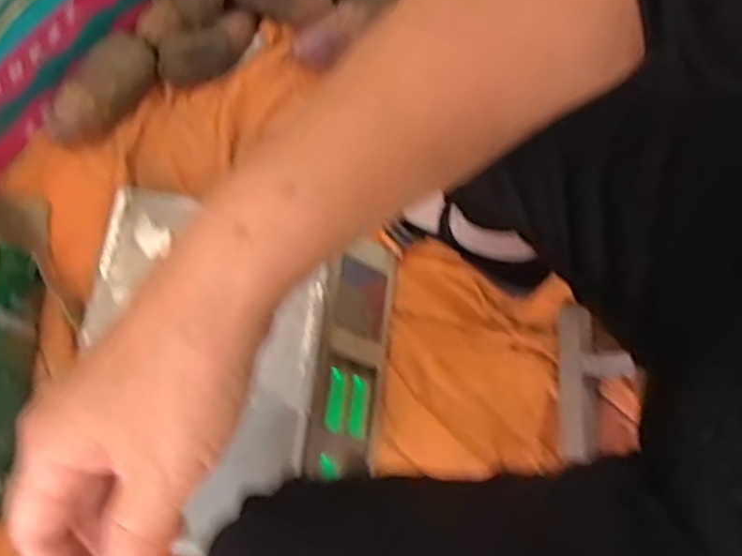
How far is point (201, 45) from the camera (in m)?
0.83
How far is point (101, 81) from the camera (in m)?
0.80
